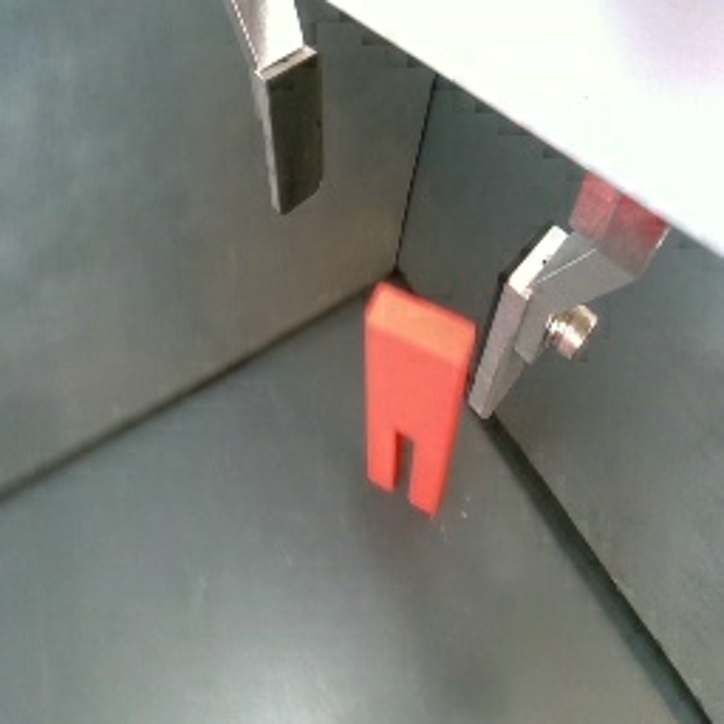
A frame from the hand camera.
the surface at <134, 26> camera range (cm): 24
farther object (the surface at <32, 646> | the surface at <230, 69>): surface at <230, 69>
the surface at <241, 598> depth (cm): 22
